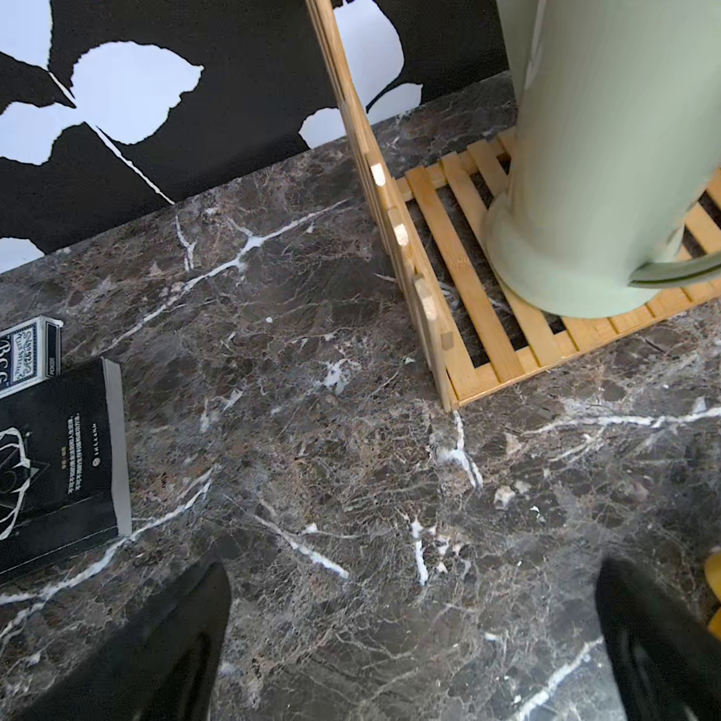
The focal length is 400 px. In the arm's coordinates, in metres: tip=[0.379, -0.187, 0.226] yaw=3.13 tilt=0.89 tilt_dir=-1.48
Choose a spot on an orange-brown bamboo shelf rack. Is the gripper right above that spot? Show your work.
Orange-brown bamboo shelf rack: at (465, 381)
Spot straight below the gripper: (447, 553)
Offset right in the picture ≈ 0.019 m
Offset up in the picture ≈ 0.109 m
Picture right, in the arm's axes = (cos(yaw), sin(yaw)) = (cos(3.13), sin(3.13)) = (-1.000, 0.012)
Picture up, in the arm's axes = (-sin(yaw), cos(yaw)) = (-0.012, -1.000)
Move = offset right × picture right + offset up × picture up = 0.019 × (-1.000, 0.012) + 0.109 × (-0.012, -1.000) = (-0.020, -0.109) m
Target = tip + move = (0.379, -0.187) + (-0.020, -0.109) = (0.359, -0.296) m
Length of the move = √((-0.020)² + (-0.109)²) = 0.111 m
Lined up (within 0.02 m)? 0.111 ≥ 0.02, so no
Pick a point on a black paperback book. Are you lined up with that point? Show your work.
Black paperback book: at (1, 494)
Spot straight below the gripper: (447, 553)
Offset right in the picture ≈ -0.358 m
Offset up in the picture ≈ 0.041 m
Picture right, in the arm's axes = (cos(yaw), sin(yaw)) = (cos(3.13), sin(3.13)) = (-1.000, 0.012)
Picture up, in the arm's axes = (-sin(yaw), cos(yaw)) = (-0.012, -1.000)
Move = offset right × picture right + offset up × picture up = -0.358 × (-1.000, 0.012) + 0.041 × (-0.012, -1.000) = (0.358, -0.045) m
Target = tip + move = (0.379, -0.187) + (0.358, -0.045) = (0.737, -0.232) m
Length of the move = √(0.358² + (-0.045)²) = 0.361 m
Lined up (within 0.02 m)? 0.361 ≥ 0.02, so no
